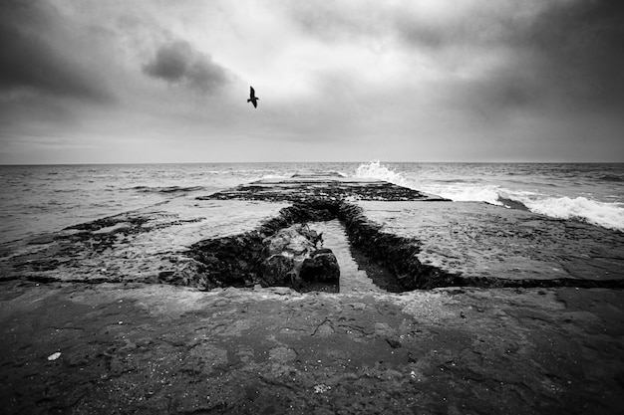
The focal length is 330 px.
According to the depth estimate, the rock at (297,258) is 354 cm from the camera.
